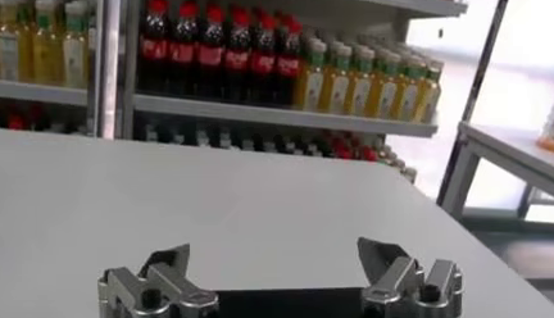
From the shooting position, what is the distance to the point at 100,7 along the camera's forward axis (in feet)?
2.91

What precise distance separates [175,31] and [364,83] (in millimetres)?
532

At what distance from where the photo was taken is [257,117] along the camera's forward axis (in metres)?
1.15

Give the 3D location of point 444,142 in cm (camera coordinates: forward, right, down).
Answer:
(195.8, 76.3, -7.3)

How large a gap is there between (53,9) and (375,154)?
3.106ft

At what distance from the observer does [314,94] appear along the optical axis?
1.19 meters

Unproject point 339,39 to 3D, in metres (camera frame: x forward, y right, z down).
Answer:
(1.346, 0.195, -0.377)

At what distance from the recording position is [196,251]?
0.38 meters

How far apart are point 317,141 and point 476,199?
134.1cm

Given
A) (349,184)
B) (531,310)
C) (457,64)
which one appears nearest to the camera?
(531,310)

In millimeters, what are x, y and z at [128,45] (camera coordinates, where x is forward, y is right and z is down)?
(1025, -361, -276)

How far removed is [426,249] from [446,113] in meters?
1.60

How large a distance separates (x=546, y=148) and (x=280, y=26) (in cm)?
72.2

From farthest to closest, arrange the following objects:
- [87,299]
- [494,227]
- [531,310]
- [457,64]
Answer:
1. [494,227]
2. [457,64]
3. [531,310]
4. [87,299]

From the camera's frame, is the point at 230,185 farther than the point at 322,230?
Yes

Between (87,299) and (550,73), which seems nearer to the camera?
(87,299)

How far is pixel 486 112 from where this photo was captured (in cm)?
206.9

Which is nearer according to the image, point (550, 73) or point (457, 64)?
point (457, 64)

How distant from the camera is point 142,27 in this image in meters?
1.04

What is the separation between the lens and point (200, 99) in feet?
3.65

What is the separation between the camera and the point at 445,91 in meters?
1.86

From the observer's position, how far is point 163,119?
4.412ft

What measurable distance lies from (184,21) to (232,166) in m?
0.63
